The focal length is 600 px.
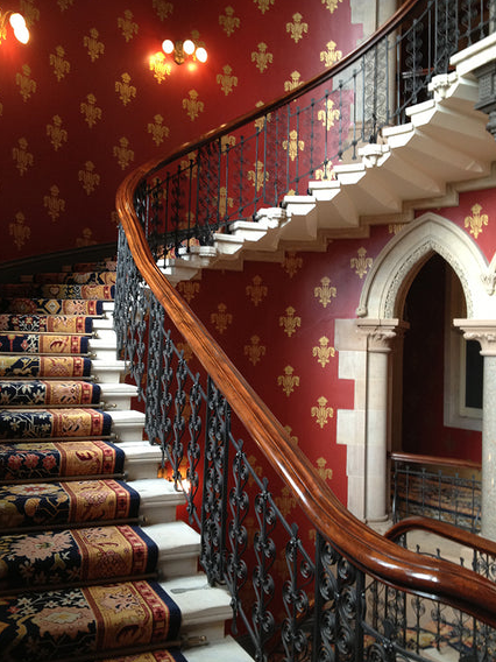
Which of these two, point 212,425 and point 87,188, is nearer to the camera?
point 212,425

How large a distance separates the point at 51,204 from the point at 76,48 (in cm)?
171

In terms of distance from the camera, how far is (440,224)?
5516 millimetres

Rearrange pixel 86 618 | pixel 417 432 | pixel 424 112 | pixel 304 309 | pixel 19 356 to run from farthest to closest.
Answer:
1. pixel 417 432
2. pixel 304 309
3. pixel 424 112
4. pixel 19 356
5. pixel 86 618

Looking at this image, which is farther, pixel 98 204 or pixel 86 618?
pixel 98 204

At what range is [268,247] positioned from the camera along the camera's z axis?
5.96 m

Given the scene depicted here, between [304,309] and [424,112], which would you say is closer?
[424,112]

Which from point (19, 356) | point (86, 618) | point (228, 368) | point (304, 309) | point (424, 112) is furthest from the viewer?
point (304, 309)

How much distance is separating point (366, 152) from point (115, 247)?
10.2ft

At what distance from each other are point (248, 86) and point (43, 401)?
210 inches

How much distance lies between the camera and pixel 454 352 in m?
7.79

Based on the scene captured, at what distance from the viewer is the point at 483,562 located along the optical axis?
4784mm

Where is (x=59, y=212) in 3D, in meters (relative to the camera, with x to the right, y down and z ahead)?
(-1.98, -1.24, 6.26)

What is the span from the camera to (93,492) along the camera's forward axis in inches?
97.5

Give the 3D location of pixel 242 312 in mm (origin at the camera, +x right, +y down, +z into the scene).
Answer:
(-56, -192, 6326)

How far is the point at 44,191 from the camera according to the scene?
6.12 meters

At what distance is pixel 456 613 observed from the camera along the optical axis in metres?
4.63

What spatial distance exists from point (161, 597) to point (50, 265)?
4.65 metres

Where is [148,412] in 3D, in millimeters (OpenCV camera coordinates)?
(-501, 407, 3010)

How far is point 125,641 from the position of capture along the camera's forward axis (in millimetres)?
1903

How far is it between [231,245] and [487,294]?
89.7 inches

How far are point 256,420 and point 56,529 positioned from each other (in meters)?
1.01

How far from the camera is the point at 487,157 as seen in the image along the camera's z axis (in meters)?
4.88
